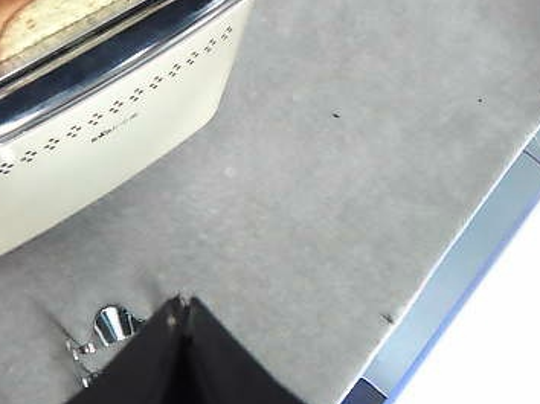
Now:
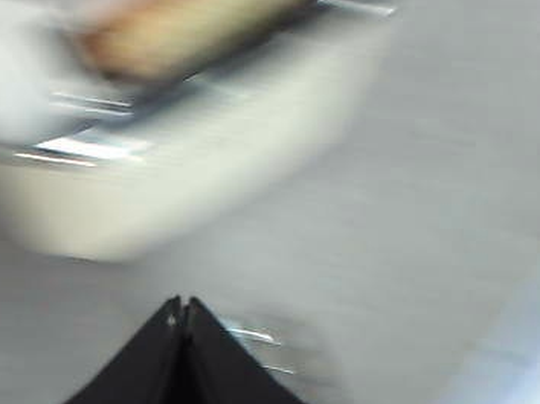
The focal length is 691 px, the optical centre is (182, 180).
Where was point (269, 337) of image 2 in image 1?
hidden
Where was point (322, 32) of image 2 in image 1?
[197, 17]
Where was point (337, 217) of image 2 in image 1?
[241, 199]
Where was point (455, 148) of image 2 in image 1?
[350, 123]
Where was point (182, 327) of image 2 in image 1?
on the gripper
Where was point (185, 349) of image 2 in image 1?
on the gripper
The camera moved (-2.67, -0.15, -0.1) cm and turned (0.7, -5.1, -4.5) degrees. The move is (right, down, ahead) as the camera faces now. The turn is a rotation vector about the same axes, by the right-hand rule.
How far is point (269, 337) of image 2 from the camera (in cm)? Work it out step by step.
Match in image 1: hidden, so can't triangulate
Depth ≈ 47.3 cm
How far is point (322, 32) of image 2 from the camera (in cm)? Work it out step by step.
Match in image 1: (197, 17)
Lens distortion: small
With the camera's turn undone = (197, 17) rotated by (-0.7, 5.1, 4.5) degrees = (271, 29)
Shift in x = 271 − 322 = -51 px
Pixels from centre = 271 − 182 = 89 px
Depth = (focal length × move right − pixels from centre × move ahead) / shift = (691 × (-2.67) − 89 × (-0.1)) / (-51) = (-1844.97 − (-8.9)) / (-51) = -1836.07 / (-51) = 36.0 cm
